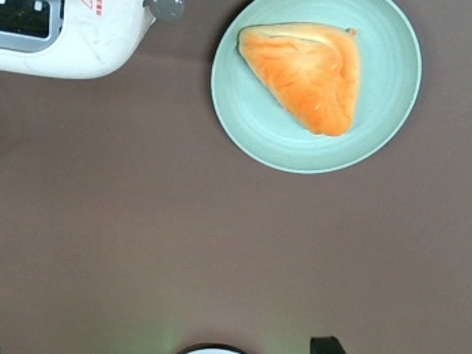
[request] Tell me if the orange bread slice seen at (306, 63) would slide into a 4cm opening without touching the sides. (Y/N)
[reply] N
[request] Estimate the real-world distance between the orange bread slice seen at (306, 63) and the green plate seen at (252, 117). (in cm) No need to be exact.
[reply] roughly 9cm
